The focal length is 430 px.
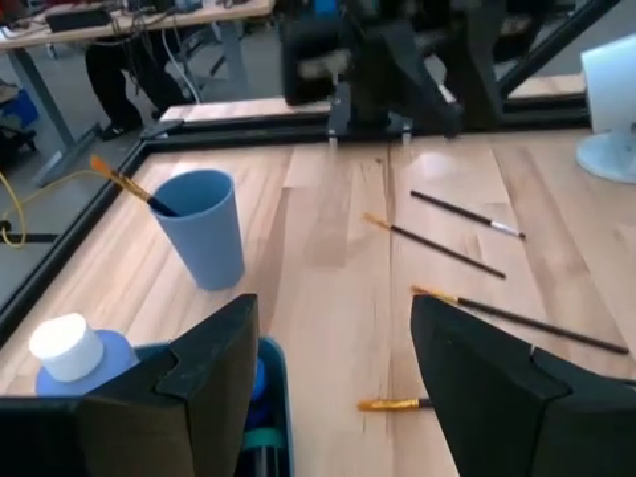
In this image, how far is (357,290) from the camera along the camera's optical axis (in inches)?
16.73

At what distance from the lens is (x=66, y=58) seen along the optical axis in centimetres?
409.9

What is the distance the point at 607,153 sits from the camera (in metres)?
0.54

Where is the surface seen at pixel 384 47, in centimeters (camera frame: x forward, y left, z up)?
(26.6, -4.1, 11.8)

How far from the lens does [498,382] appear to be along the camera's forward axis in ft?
0.23

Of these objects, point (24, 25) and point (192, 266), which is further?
point (24, 25)

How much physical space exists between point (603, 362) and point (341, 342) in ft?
0.68

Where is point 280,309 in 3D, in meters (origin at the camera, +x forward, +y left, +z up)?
(0.418, 0.037, -0.069)

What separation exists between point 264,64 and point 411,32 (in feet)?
10.66

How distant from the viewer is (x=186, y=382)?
0.206 ft

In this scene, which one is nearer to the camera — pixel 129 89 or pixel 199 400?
pixel 199 400

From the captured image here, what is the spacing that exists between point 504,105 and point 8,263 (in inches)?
85.63

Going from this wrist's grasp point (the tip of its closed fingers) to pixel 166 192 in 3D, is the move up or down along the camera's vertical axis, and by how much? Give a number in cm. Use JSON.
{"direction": "up", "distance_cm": 6.5}

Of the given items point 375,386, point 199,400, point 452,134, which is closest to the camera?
point 199,400

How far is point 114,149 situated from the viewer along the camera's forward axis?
106.38 inches

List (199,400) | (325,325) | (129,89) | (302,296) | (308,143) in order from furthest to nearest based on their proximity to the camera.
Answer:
(129,89) → (308,143) → (302,296) → (325,325) → (199,400)

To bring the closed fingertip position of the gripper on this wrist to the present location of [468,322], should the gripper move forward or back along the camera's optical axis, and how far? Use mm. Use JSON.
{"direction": "back", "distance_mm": 24}

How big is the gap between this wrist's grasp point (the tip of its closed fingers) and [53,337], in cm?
16.6

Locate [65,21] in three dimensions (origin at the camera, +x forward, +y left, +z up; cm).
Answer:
(186.6, 113.5, 97.3)

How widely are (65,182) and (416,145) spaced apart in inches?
97.35

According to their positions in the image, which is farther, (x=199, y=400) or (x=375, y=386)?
(x=375, y=386)

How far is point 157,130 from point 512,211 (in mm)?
570

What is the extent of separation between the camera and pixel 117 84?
8.487ft

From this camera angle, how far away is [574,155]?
0.56 metres

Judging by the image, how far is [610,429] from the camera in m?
0.05

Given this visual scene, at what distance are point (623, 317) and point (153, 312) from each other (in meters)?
0.43

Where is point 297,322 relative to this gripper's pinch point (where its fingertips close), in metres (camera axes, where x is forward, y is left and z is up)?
(0.292, 0.025, -0.059)
